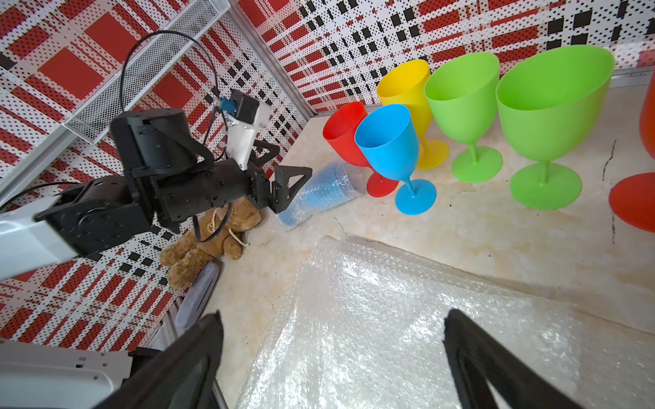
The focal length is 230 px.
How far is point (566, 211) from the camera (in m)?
0.30
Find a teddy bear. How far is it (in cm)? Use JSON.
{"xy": [185, 256], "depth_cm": 63.1}
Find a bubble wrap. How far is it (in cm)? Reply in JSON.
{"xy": [335, 185], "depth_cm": 50.8}
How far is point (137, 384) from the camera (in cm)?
6.1
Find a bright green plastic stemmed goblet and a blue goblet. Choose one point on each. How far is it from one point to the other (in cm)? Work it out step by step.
Bright green plastic stemmed goblet: pixel (551, 92), depth ≈ 25.1 cm
Blue goblet: pixel (394, 149), depth ≈ 30.7 cm
Difference in the image plane ≈ 16.4 cm
Depth difference = 30.7 − 25.1 = 5.6 cm
Total distance = √(difference in the image plane² + depth difference²) = √(16.4² + 5.6²) = 17.3 cm
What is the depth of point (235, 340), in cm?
48.3
